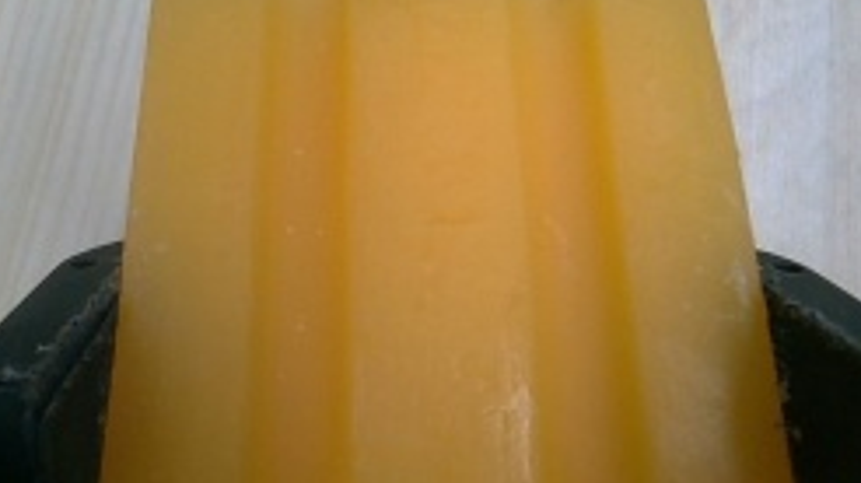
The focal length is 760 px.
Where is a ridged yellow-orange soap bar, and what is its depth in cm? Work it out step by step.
Pixel: (446, 463)
Edges: (124, 309), (761, 309)
Size in pixels = 761 − 124 = 637 px
True size ≈ 6.7 cm
Distance = focal length × true size / size in pixels = 760 × 6.7 / 637 = 8.0 cm
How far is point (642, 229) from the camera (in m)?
0.080
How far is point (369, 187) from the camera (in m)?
0.082
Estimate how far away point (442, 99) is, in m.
0.084
